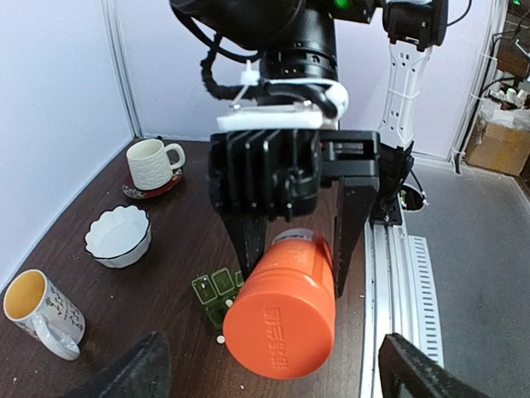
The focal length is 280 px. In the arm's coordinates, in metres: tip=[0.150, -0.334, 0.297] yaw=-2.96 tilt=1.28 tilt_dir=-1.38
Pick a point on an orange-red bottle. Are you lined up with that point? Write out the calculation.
Orange-red bottle: pixel (278, 329)
Where the gripper would land, going straight down: (277, 377)
Gap right in the image ≈ 0.001 m
Gap up in the image ≈ 0.016 m
Image right, in the arm's axes = (cos(yaw), sin(yaw)) = (cos(-2.96), sin(-2.96)) = (-0.984, -0.181)
Image up, in the arm's axes = (-sin(yaw), cos(yaw)) = (0.181, -0.984)
Move = gap right × image right + gap up × image up = 0.001 × (-0.984, -0.181) + 0.016 × (0.181, -0.984) = (0.002, -0.016) m
Goal = tip + move = (0.150, -0.334) + (0.002, -0.016) = (0.152, -0.350) m
Length of the move = √(0.002² + (-0.016)²) = 0.016 m
Lined up (within 0.02 m)? 0.016 < 0.02, so yes
